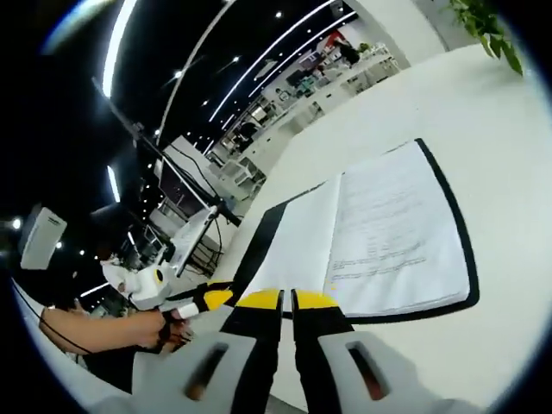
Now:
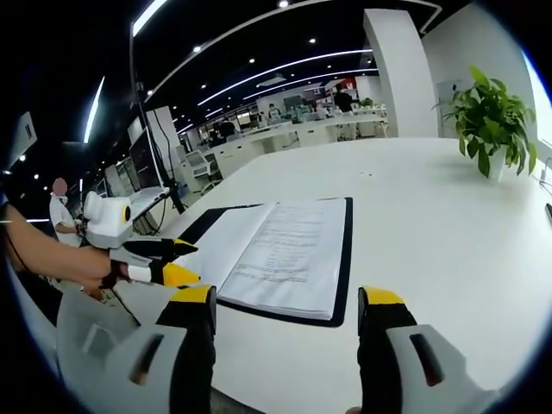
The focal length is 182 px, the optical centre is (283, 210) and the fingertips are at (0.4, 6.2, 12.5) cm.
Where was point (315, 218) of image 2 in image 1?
[394, 175]
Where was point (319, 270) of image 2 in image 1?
[436, 239]
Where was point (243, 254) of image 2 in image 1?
[333, 250]
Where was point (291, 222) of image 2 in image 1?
[371, 190]
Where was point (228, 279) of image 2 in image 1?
[326, 287]
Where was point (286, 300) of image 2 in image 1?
[412, 293]
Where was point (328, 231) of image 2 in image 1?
[420, 184]
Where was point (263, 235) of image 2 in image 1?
[346, 218]
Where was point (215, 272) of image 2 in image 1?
[307, 283]
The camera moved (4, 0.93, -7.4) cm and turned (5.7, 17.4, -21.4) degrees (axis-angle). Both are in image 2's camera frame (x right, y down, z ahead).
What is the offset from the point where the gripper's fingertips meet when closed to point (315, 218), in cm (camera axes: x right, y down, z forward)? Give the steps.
Same point in image 1: (394, 175)
Lens distortion: too large to triangulate
Depth by eye ≈ 38.2 cm
Right of the camera = (x - centre x) * depth / focal length = (315 - 283) * 38.2 / 182 = 6.7 cm
Down from the camera = (y - centre y) * depth / focal length = (218 - 210) * 38.2 / 182 = 1.7 cm
Offset = (right, down, depth) - fingertips = (6.7, 1.7, 38.2) - (0.4, 6.2, 12.5) = (6.3, -4.5, 25.7) cm
Between the fingers? no
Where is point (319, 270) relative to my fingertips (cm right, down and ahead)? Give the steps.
Same point in image 1: (436, 239)
Lens distortion: too large to triangulate
Depth by eye ≈ 25.4 cm
Right of the camera ≈ 5.4 cm
Down from the camera ≈ 8.8 cm
Offset = (right, down, depth) - fingertips = (5.4, 8.8, 25.4) - (0.4, 6.2, 12.5) = (5.0, 2.6, 12.9) cm
Between the fingers? no
